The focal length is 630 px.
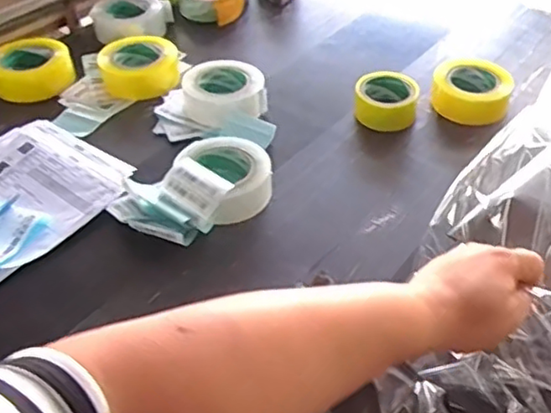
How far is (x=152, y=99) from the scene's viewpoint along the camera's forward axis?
2.971ft

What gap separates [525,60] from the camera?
3.329ft

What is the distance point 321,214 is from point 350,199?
4.5 cm

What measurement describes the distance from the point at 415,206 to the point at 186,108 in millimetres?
342

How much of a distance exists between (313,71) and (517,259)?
2.053 feet

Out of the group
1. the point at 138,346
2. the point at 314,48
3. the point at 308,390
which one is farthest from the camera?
the point at 314,48

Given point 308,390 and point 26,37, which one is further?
point 26,37

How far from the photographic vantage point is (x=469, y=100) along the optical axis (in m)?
0.900

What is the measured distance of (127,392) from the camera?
0.320m

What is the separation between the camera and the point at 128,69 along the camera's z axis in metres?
0.883

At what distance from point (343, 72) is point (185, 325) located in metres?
0.746

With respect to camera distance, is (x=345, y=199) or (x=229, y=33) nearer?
(x=345, y=199)

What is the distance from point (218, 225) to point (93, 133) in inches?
8.77

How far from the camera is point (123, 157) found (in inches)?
33.38

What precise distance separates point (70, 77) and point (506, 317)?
707 millimetres

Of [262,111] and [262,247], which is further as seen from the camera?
[262,111]

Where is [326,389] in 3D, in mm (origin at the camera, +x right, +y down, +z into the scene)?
(32, 110, 380)

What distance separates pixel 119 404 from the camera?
12.56 inches

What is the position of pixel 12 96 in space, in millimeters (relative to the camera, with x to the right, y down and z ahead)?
(-340, -145, 868)

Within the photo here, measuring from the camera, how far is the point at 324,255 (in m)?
0.748

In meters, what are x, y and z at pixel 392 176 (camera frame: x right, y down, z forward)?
(0.160, -0.041, 0.844)

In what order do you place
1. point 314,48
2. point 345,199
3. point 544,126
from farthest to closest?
point 314,48
point 345,199
point 544,126

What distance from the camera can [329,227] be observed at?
30.71 inches
